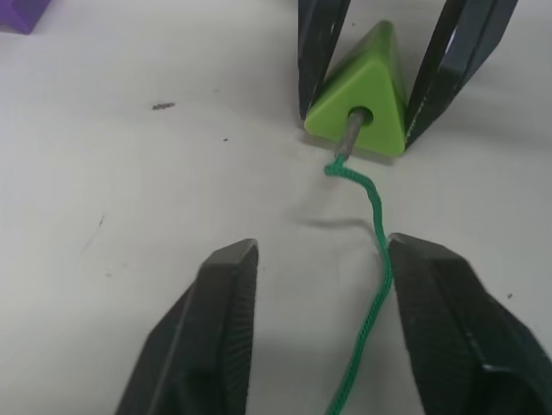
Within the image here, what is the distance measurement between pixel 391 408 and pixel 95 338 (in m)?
0.073

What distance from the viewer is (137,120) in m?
0.130

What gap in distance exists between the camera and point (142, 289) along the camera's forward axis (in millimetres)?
102

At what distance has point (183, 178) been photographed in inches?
4.70

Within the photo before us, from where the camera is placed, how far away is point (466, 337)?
0.059m

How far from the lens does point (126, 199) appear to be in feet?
0.378

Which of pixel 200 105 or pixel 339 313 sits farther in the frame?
pixel 200 105

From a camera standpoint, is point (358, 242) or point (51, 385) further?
point (358, 242)

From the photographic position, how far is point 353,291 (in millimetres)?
104

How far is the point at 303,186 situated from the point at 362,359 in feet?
0.172

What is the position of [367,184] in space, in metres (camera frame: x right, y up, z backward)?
(0.028, 0.007, -0.119)

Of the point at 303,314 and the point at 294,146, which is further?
the point at 294,146

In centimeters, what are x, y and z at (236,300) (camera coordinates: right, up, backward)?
(-0.7, -1.6, -6.8)

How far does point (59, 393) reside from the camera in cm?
8.9

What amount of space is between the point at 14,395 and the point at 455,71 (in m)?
0.137

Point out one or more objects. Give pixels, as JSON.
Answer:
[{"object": "lace", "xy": [387, 266]}]

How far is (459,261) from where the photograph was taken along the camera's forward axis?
0.073m
